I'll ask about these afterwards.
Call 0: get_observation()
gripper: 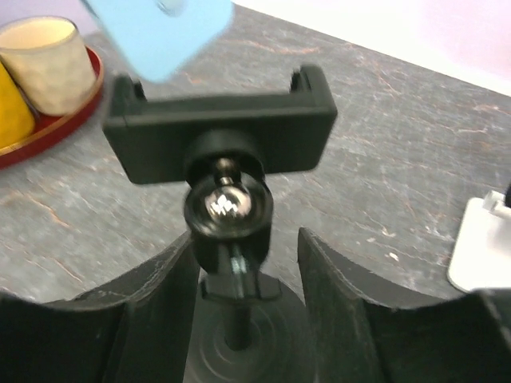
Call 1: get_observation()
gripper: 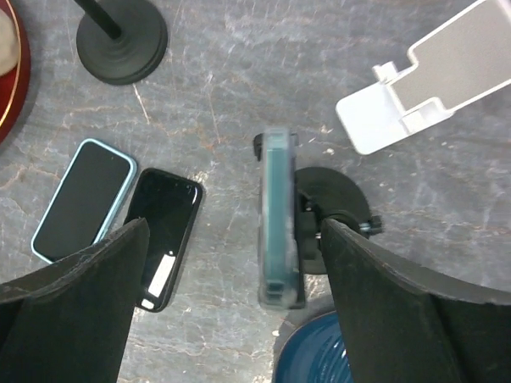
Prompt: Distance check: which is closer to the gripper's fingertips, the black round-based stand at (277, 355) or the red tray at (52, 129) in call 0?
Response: the black round-based stand

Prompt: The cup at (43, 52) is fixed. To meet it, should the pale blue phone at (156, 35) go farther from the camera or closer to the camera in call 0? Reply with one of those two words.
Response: farther

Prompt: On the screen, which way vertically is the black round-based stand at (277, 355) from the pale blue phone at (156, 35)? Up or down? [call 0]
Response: down

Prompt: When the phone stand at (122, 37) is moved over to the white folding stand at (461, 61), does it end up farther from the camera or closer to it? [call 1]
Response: closer

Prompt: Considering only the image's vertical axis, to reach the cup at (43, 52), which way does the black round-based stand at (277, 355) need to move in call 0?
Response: up

